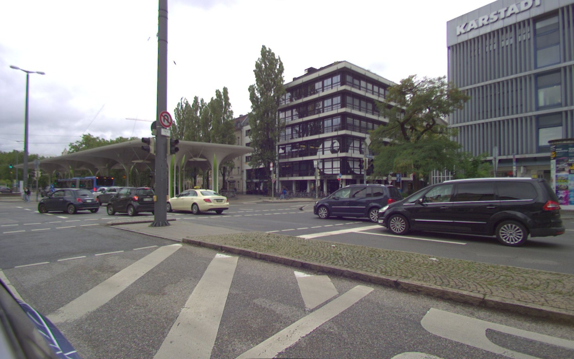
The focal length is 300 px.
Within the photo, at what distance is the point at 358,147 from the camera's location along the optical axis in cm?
5235

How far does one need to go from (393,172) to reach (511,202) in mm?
12690

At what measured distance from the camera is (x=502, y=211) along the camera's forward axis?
7.59m

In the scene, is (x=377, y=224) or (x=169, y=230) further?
(x=377, y=224)

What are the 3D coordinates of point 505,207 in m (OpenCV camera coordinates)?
(5.63, 0.71, 7.52)

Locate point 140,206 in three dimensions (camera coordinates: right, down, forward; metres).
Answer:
(-7.50, 1.45, 15.69)

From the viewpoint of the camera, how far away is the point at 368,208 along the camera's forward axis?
42.5 ft

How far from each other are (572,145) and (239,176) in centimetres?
6419

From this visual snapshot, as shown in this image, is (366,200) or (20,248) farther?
(366,200)

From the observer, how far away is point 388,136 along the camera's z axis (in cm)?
2306

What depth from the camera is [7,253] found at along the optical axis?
6.73 meters

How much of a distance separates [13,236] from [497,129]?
126 feet

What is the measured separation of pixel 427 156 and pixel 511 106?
20.0m

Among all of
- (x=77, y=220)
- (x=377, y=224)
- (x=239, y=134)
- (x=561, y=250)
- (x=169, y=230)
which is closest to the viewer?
(x=561, y=250)

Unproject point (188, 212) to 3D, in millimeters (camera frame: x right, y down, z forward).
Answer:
(-5580, 1962, 17637)

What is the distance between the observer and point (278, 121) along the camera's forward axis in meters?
54.7

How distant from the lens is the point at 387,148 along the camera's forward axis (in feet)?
67.9

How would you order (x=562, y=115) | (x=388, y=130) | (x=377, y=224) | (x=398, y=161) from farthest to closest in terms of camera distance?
(x=562, y=115) > (x=388, y=130) > (x=398, y=161) > (x=377, y=224)

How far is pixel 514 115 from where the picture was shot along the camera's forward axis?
29.9 metres

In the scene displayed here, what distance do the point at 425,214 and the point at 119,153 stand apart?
152 ft

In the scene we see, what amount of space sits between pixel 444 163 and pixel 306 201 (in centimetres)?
2191

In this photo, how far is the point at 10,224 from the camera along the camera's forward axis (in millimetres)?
12542

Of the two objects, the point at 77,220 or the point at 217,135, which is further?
the point at 217,135
